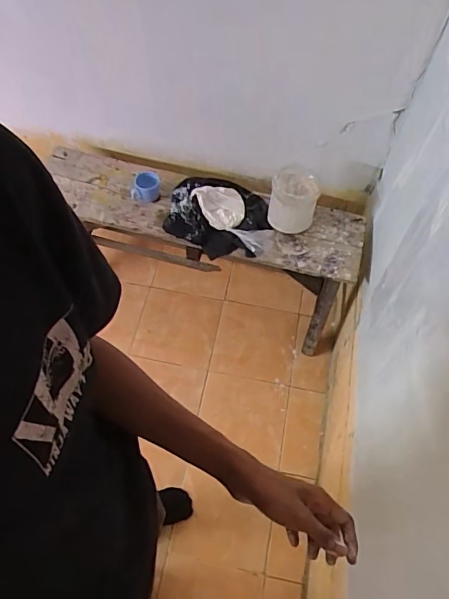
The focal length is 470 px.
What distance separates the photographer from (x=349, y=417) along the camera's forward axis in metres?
1.370

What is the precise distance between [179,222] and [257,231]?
234mm

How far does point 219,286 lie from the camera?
6.215ft

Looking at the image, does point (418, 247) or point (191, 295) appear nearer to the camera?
point (418, 247)

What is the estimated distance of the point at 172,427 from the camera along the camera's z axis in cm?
52.8

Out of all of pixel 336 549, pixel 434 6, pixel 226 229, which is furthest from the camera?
pixel 226 229

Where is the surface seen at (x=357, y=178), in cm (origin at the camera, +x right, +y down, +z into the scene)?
(43.9, -39.6, 153.9)

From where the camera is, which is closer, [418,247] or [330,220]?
[418,247]

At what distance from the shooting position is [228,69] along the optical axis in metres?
1.412

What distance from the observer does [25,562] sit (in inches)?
23.55

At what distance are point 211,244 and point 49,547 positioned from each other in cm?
97.1

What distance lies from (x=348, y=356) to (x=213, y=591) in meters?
0.799

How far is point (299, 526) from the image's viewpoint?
1.633 feet

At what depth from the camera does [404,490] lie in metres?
0.785

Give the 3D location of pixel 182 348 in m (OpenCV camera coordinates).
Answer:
(-0.156, 0.182, 1.756)

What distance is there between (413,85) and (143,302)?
3.847ft

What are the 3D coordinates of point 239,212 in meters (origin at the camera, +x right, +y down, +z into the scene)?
(0.046, -0.264, 1.423)

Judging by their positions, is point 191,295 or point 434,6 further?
point 191,295

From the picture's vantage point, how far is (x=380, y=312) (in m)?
1.214

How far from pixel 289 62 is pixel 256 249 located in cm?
50.9

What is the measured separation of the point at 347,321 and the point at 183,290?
26.88 inches

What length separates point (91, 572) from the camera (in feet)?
1.970

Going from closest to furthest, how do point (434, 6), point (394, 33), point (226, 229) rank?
point (434, 6)
point (394, 33)
point (226, 229)
